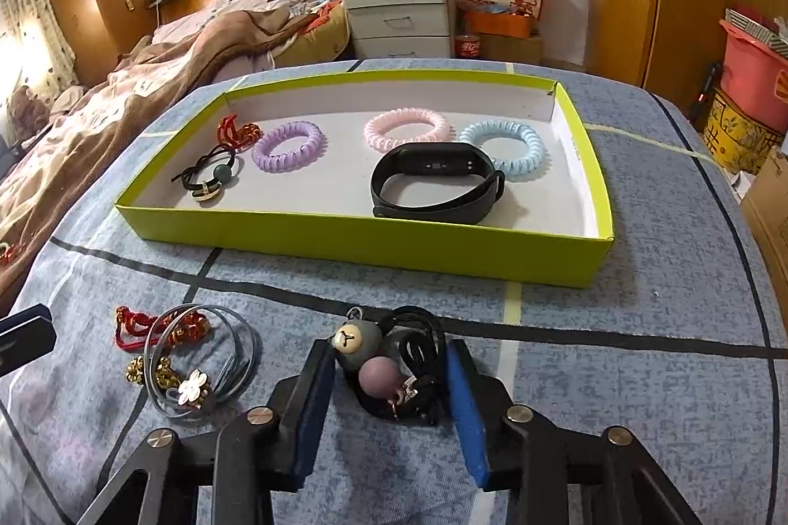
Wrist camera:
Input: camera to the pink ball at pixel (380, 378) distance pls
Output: 110 mm
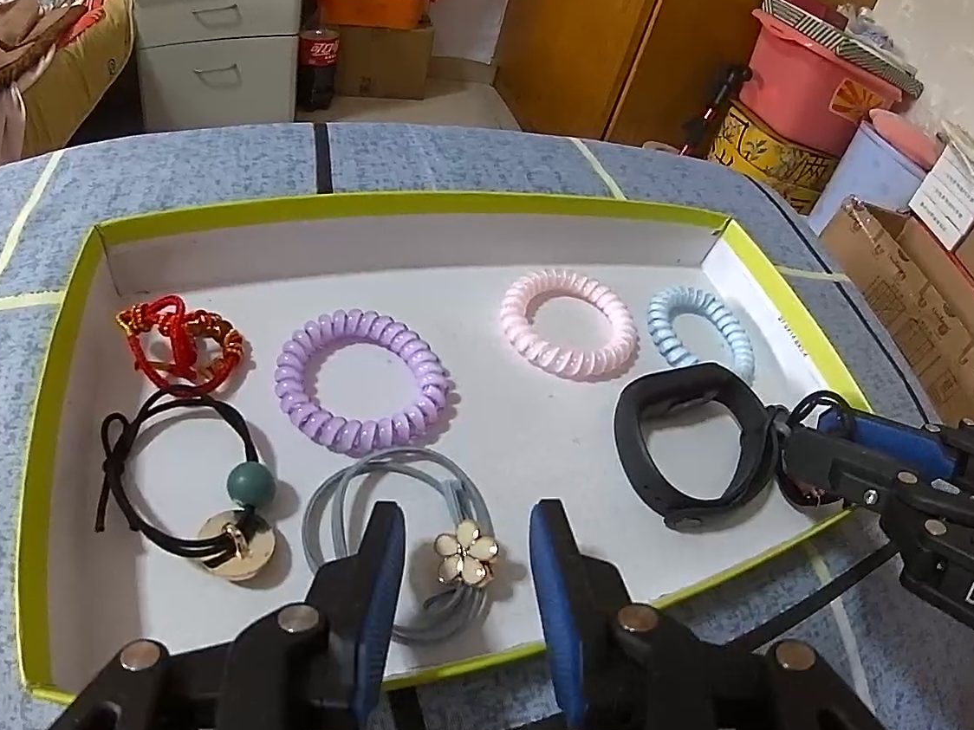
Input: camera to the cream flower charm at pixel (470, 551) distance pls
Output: 127 mm
